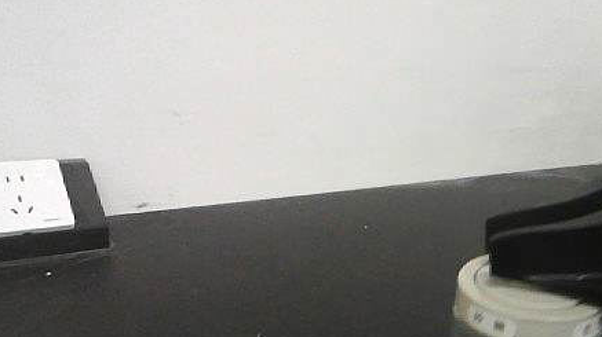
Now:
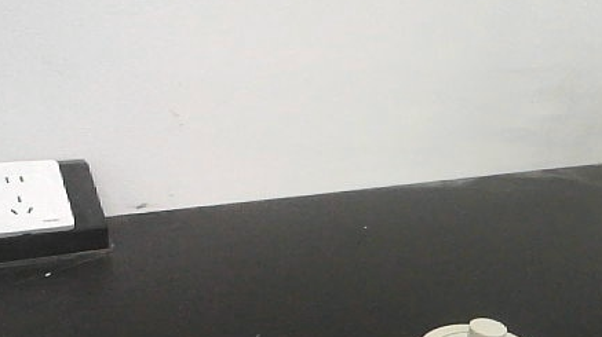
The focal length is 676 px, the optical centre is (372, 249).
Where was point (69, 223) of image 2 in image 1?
[69, 222]
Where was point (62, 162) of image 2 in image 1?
[63, 162]
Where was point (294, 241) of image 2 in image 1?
[294, 241]
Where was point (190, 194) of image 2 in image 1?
[191, 194]
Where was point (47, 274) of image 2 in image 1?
[47, 274]
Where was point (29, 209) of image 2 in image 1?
[30, 209]
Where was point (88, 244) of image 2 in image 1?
[89, 243]
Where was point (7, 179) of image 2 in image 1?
[8, 178]
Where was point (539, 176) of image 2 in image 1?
[540, 176]
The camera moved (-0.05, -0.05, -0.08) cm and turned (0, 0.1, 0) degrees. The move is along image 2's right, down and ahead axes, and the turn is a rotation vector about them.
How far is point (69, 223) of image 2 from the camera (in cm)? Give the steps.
In image 1: (69, 222)
Lens distortion: small
Corrected for the turn = (69, 222) rotated by (0, -0.1, 0) degrees = (68, 222)
Disparity in x = 68 - 69 = -1 px, too small to triangulate
Depth by eye ≈ 65.7 cm
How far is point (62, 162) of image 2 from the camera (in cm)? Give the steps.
In image 1: (63, 162)
Lens distortion: small
Corrected for the turn = (63, 162) rotated by (0, -0.1, 0) degrees = (62, 162)
Disparity in x = 62 - 62 = 0 px, too small to triangulate
Depth by eye ≈ 70.1 cm
